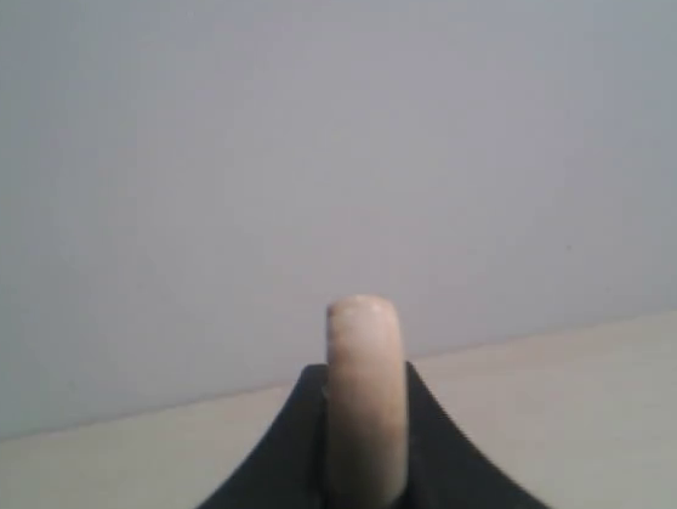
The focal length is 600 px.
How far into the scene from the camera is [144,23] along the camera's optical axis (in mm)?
442

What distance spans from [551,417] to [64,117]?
0.431m

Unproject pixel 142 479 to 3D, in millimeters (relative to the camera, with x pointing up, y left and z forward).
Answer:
(-177, 154, 482)

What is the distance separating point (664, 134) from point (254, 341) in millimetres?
376

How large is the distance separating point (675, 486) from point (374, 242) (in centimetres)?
26.6

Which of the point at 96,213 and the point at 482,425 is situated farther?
the point at 96,213

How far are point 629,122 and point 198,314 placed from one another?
0.384m

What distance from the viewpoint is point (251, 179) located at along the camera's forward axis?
0.483m

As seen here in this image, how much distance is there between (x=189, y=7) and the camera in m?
0.436

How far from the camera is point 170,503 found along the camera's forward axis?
0.447 metres

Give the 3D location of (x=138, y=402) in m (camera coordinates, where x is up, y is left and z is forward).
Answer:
(-0.136, 0.184, 0.561)

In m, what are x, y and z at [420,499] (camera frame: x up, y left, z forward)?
(-0.032, -0.011, 0.079)

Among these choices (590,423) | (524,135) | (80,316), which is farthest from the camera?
(80,316)

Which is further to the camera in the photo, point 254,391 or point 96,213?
point 254,391

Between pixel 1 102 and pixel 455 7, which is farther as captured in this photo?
pixel 1 102

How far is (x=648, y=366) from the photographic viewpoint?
1.543 ft

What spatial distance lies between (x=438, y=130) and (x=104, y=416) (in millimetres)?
398

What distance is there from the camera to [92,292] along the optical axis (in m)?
0.522

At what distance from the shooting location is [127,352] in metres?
0.542

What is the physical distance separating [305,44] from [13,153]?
24.8 centimetres

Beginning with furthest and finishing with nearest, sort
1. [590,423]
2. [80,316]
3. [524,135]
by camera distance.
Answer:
[80,316] > [524,135] > [590,423]

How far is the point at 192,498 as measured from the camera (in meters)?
0.446

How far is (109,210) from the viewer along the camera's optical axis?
49.6 cm
